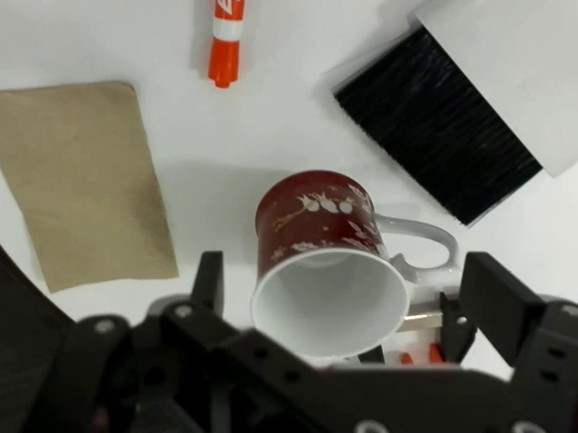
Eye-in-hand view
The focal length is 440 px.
- Please compare the maroon mug at pixel (x=318, y=219) and the spot at (x=485, y=380) and say which is nearer to the camera.
= spot at (x=485, y=380)
- What's the camera depth reading for the spot at (x=155, y=83) in centimeters?
= 27.5
- I'd like to know the distance between the spot at (x=485, y=380) and the maroon mug at pixel (x=318, y=219). Measure in centimeters.
= 17.7
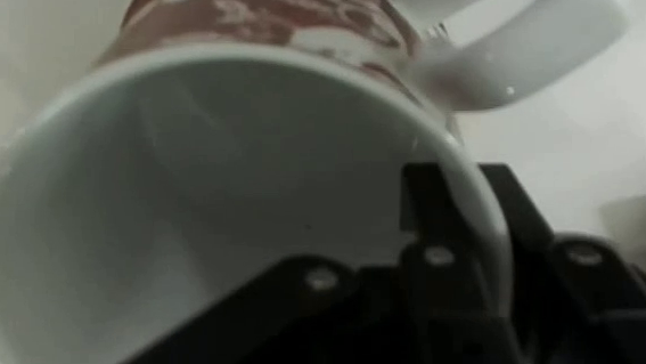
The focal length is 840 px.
- Please compare the spot at (x=477, y=339) and the white handle at pixel (x=542, y=40) and say which is nearer to the camera.
= spot at (x=477, y=339)
- What's the camera depth reading for the spot at (x=588, y=106) in centimeters?
= 22.7
- I'd like to know the distance between the white handle at pixel (x=542, y=40) and the spot at (x=533, y=349). Measure in centimeters.
= 4.8
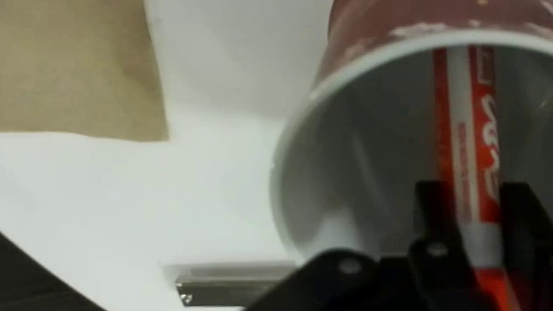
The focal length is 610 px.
- Please compare the spot at (x=465, y=183) and the spot at (x=118, y=252) and say which is nearer to the camera.
= spot at (x=465, y=183)
- What's the camera depth reading for the red marker at pixel (x=468, y=138) in centimeters?
= 15.7
- I'd like to know the distance between the spot at (x=122, y=96) and the red marker at pixel (x=468, y=138). Measure in centimeters.
= 14.9
